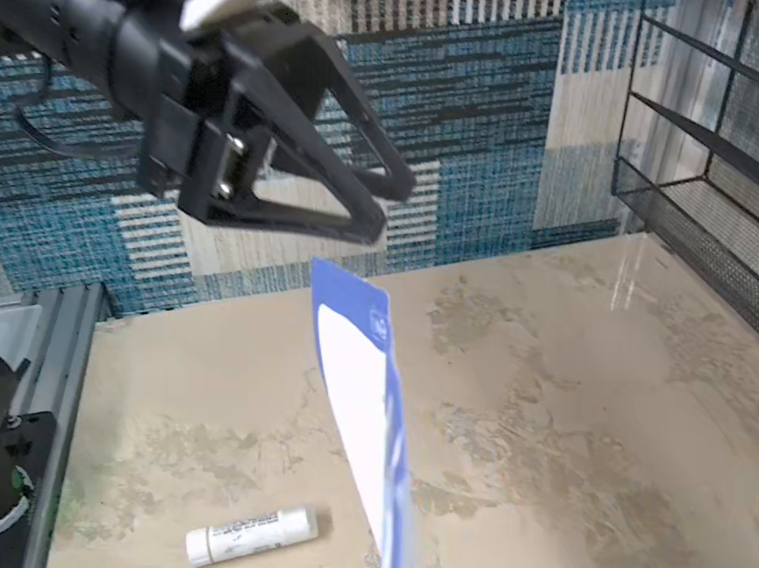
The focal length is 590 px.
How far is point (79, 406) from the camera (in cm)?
58.1
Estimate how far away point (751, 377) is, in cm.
58.3
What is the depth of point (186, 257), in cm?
74.2
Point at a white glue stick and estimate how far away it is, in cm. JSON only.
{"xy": [216, 544], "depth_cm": 43.8}
